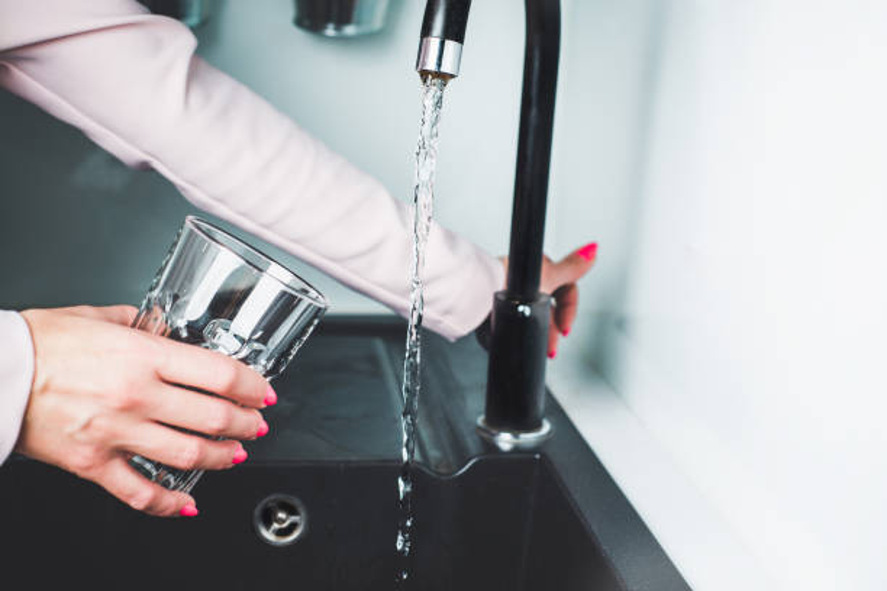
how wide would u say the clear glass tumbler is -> 8 centimeters
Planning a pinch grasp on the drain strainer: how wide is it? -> 3 centimeters
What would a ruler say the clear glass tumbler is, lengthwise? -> 12 centimeters
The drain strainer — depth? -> 71 centimeters
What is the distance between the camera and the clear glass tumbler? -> 58 centimeters
